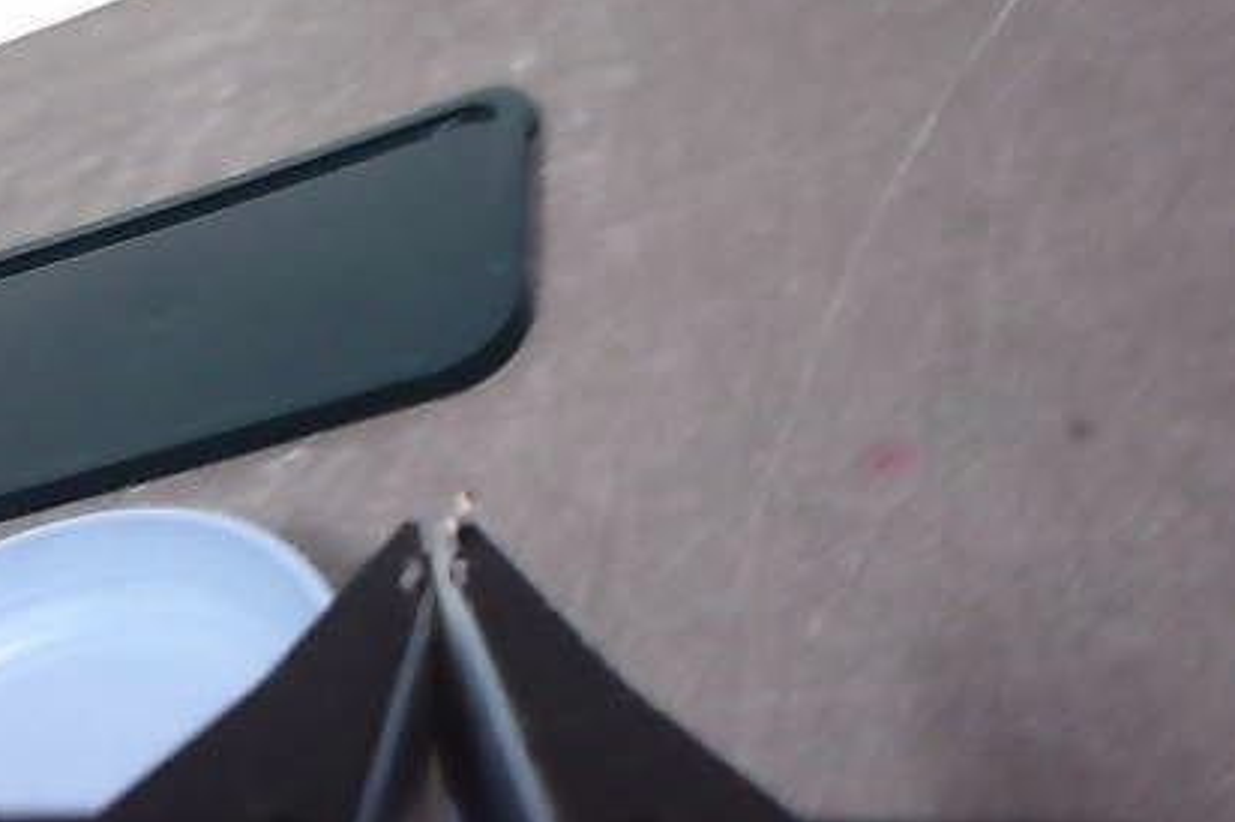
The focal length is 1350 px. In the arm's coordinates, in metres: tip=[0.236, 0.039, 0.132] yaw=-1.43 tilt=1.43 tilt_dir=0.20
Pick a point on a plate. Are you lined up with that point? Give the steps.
Plate: at (25, 682)
Where the gripper would land, going straight down: below the picture
Offset right in the picture ≈ -0.161 m
Offset up in the picture ≈ 0.157 m
Picture right, in the arm's axes = (cos(yaw), sin(yaw)) = (cos(-1.43), sin(-1.43)) = (0.140, -0.990)
Picture up, in the arm's axes = (-sin(yaw), cos(yaw)) = (0.990, 0.140)
Move = offset right × picture right + offset up × picture up = -0.161 × (0.140, -0.990) + 0.157 × (0.990, 0.140) = (0.133, 0.181) m
Target = tip + move = (0.236, 0.039) + (0.133, 0.181) = (0.369, 0.220) m
Length of the move = √(0.133² + 0.181²) = 0.225 m
Lined up (within 0.02 m)? 0.225 ≥ 0.02, so no
